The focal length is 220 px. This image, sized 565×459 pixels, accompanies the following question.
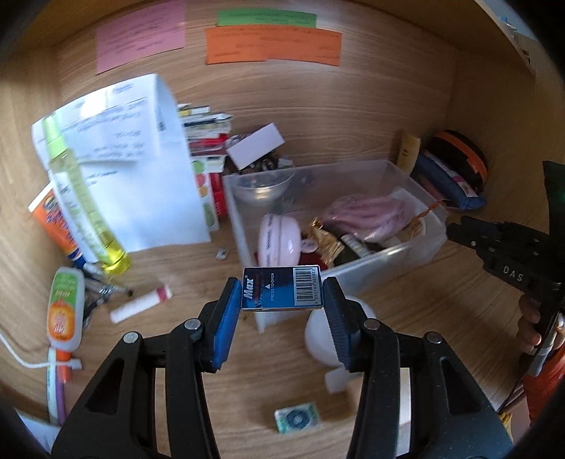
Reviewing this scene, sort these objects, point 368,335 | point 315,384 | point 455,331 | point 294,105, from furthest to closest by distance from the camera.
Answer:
point 294,105 → point 455,331 → point 315,384 → point 368,335

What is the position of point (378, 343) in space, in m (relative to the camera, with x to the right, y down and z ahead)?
(0.033, 0.039, 0.062)

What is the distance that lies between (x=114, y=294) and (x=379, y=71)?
1.752 ft

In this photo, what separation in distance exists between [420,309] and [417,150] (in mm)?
314

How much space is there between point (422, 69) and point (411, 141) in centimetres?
16.9

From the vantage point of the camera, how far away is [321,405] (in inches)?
5.43

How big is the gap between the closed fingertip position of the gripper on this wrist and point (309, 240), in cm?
10.1

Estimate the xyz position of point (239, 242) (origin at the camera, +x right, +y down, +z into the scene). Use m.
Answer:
(-0.035, 0.011, 0.172)

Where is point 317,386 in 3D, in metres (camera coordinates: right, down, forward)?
(0.031, 0.137, 0.152)

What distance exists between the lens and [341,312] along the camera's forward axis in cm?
8.2

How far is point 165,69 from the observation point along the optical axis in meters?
0.21

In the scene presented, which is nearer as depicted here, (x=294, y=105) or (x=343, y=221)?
(x=343, y=221)

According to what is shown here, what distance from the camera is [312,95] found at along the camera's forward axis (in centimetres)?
30.2

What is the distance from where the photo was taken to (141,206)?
215 millimetres

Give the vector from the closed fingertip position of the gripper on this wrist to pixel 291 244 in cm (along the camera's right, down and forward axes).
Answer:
(0.8, -2.1, 6.2)

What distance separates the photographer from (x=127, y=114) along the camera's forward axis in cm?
11.4

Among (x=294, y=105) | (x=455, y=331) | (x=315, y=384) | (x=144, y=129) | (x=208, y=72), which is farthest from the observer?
(x=294, y=105)

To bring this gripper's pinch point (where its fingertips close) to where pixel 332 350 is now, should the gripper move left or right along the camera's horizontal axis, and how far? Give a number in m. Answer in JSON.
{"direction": "right", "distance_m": 0.040}

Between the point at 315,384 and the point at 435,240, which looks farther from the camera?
the point at 435,240

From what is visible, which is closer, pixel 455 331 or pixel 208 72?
pixel 455 331

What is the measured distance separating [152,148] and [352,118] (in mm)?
339

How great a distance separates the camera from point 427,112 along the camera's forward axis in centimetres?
35.7

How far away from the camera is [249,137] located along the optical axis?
0.855 feet

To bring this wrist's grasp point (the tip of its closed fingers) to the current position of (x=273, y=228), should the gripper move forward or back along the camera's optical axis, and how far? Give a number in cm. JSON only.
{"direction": "forward", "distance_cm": 6.6}

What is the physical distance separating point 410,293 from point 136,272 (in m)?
0.34

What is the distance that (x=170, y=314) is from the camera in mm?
196

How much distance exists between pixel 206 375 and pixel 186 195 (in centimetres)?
18.6
